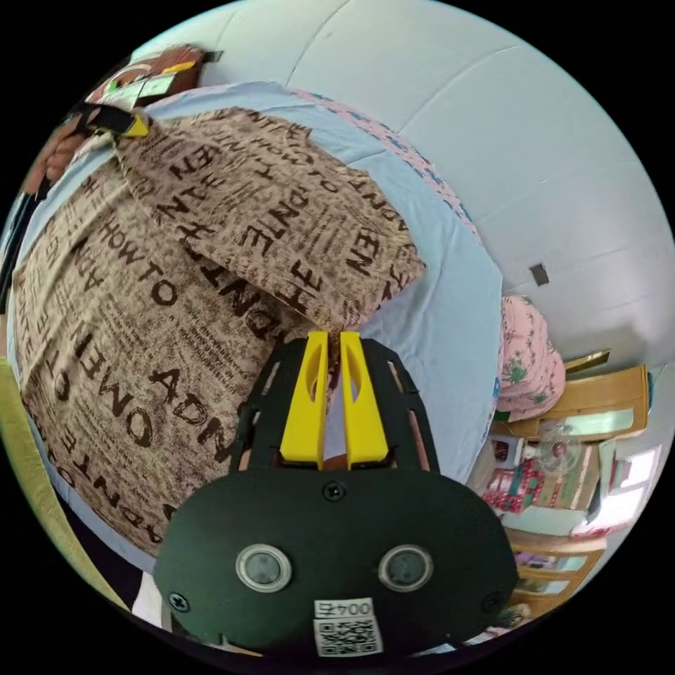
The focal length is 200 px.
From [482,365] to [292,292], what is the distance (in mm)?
421

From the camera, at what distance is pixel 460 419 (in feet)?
0.990

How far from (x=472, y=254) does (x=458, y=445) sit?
0.494 meters

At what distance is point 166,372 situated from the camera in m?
0.139

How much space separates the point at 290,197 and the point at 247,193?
5.9cm

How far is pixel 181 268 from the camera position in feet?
0.516

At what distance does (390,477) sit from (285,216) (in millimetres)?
267

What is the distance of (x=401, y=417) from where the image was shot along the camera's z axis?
2.72 inches

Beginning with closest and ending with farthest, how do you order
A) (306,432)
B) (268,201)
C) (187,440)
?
1. (306,432)
2. (187,440)
3. (268,201)

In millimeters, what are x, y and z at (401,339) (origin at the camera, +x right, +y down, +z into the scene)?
(89, 0, 268)

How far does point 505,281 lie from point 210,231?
4.579ft

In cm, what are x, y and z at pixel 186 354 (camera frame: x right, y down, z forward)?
(-14.4, 1.4, 15.1)

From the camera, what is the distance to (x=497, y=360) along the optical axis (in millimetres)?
406

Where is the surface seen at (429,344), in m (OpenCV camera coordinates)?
(0.146, 0.008, 0.293)

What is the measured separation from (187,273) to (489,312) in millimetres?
623

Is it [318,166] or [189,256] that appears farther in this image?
[318,166]

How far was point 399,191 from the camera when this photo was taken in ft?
1.199

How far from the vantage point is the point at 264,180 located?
0.207 m

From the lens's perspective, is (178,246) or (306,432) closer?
(306,432)

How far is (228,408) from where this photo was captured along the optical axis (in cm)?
15.9

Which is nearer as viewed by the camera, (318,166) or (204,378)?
(204,378)

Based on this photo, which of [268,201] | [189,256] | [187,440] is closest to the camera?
[187,440]

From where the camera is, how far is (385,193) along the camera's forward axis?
339 mm
